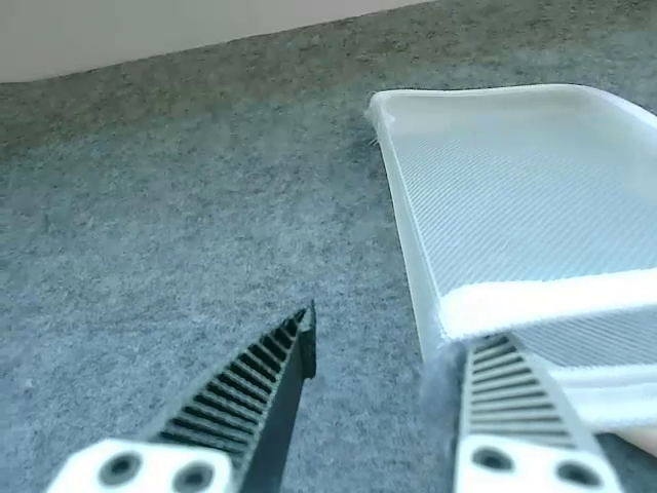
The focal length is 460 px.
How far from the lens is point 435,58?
14.06 inches

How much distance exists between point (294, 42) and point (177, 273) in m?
0.259

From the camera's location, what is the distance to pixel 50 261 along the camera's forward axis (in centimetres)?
29.2

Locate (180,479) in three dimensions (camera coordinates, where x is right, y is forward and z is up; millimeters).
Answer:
(-23, 71, -36)

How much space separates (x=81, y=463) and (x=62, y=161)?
354 millimetres

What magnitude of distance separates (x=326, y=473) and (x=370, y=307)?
0.248 feet

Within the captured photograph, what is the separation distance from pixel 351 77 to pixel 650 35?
21.2 cm

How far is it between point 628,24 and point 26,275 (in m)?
0.446

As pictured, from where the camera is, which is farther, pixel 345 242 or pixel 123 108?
pixel 123 108

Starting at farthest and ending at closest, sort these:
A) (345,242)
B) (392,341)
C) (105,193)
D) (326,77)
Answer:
(326,77) → (105,193) → (345,242) → (392,341)

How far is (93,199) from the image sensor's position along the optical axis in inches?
12.80

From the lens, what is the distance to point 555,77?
31.2cm

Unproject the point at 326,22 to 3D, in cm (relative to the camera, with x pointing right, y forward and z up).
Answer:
(-0.1, 43.1, 20.8)

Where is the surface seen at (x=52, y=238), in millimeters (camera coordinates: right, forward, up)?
(-181, 306, 5)

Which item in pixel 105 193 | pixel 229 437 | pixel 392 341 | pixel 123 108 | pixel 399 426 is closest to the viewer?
pixel 229 437

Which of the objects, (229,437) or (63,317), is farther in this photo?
(63,317)

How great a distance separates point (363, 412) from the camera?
19.1 centimetres

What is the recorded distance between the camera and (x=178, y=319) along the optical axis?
0.241m

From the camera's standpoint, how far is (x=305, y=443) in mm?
188

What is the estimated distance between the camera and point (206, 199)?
0.985ft

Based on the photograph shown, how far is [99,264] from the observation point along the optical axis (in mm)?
281

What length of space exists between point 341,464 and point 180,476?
12.2cm

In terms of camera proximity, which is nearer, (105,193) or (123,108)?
(105,193)
